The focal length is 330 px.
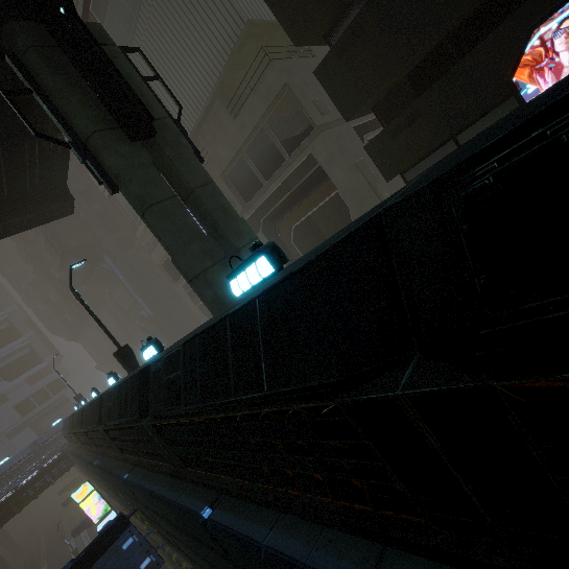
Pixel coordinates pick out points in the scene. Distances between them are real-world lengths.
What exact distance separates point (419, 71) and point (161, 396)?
1193 cm

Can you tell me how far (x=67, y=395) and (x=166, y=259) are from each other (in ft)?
161

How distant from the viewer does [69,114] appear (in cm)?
709

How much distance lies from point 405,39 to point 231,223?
7.29 m

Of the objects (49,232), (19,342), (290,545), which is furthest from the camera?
(19,342)

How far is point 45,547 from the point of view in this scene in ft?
170

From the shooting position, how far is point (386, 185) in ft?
62.2

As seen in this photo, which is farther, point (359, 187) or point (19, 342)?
point (19, 342)

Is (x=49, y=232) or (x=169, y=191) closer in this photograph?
(x=169, y=191)

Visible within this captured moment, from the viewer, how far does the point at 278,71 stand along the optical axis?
1679 centimetres

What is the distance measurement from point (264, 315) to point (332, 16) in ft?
40.5

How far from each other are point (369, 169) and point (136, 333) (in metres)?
40.5

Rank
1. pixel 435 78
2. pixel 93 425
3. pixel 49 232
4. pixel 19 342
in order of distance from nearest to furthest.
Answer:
pixel 435 78, pixel 93 425, pixel 49 232, pixel 19 342

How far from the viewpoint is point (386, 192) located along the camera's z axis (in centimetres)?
1866

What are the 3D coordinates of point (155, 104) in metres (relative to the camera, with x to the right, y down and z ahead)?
(-3.08, -4.30, 8.17)

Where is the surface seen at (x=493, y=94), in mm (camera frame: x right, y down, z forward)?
(5595, -5077, 8785)

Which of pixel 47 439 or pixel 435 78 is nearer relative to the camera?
pixel 435 78

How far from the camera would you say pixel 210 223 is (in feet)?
27.1

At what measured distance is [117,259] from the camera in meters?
41.1

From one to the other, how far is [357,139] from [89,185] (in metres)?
35.7

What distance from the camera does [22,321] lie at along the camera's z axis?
67.5m

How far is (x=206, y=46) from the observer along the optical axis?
18.7 m

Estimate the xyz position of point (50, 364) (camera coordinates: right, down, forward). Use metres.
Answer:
(-45.40, 15.67, 66.60)
